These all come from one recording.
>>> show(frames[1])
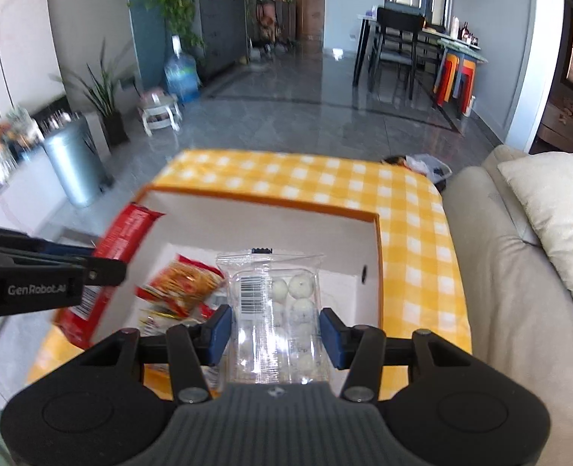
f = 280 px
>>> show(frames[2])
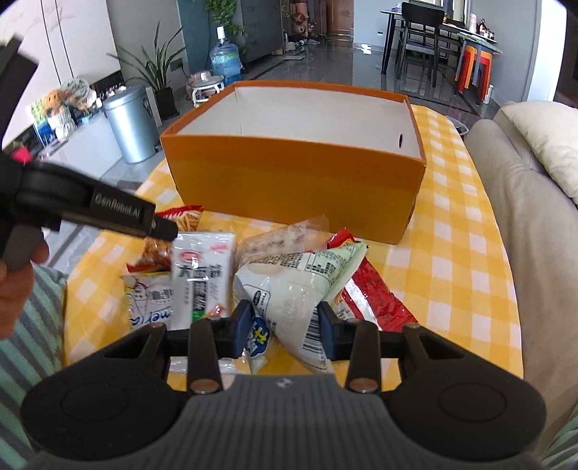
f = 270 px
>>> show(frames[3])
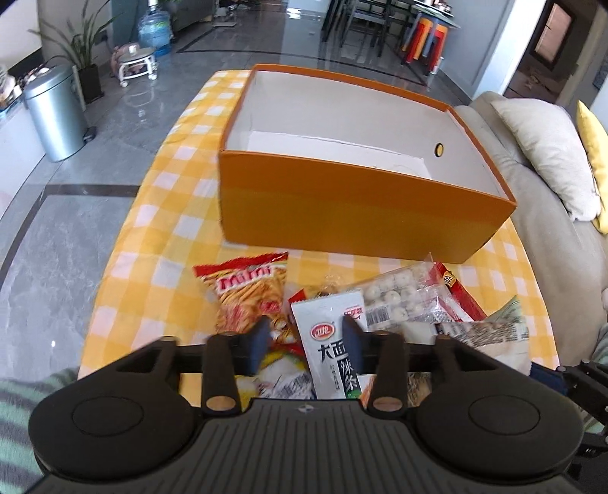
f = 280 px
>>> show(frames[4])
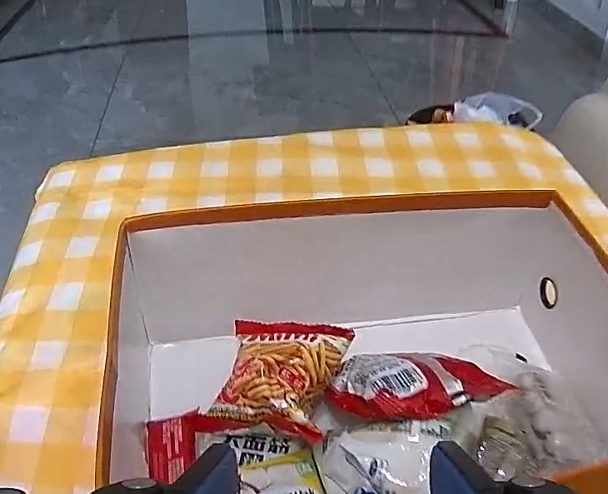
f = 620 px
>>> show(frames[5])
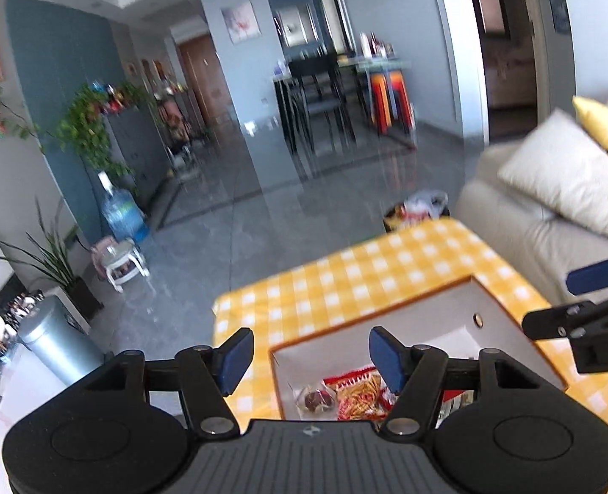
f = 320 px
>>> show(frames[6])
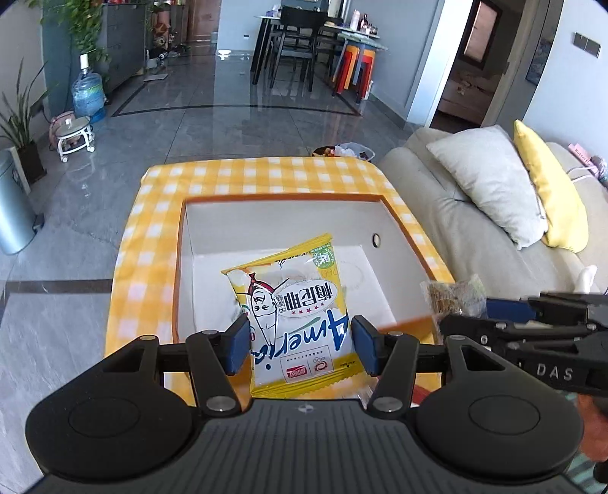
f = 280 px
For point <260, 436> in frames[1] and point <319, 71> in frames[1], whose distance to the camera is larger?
point <319, 71> in frames[1]

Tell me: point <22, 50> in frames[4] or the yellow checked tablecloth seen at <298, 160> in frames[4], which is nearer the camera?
yellow checked tablecloth seen at <298, 160> in frames[4]

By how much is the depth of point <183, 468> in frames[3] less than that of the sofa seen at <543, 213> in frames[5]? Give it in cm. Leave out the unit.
57.6

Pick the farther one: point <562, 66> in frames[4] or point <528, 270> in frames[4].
point <562, 66> in frames[4]

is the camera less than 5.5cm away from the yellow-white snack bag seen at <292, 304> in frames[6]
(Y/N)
N

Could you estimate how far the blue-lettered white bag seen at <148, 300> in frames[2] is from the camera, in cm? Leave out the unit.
22.5

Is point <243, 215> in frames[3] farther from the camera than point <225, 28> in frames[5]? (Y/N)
N

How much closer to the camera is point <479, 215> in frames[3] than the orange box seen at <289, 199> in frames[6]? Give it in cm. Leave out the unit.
13.3

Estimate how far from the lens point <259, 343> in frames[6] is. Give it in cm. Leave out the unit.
13.4

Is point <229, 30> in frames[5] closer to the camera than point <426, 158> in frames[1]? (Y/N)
N

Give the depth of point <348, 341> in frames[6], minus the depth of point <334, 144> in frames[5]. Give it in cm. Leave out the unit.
-258.1

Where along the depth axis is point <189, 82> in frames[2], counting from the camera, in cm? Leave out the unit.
167.7

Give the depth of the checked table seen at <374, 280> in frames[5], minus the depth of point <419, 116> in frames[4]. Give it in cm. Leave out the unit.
-52.8

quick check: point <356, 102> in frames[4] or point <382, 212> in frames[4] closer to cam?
point <382, 212> in frames[4]

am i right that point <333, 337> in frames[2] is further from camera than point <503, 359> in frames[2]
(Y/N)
N

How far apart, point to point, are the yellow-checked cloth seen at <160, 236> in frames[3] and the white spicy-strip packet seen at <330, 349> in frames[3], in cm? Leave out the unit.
20.0

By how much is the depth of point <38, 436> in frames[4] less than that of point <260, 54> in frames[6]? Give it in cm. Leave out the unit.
209.0

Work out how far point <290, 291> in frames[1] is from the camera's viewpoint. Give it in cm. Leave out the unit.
13.5

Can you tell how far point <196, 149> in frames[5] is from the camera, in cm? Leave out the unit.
419.2

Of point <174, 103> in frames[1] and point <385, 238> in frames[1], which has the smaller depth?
point <385, 238> in frames[1]

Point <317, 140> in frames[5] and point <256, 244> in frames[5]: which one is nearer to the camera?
point <256, 244> in frames[5]

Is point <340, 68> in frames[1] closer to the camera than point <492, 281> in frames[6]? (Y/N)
N

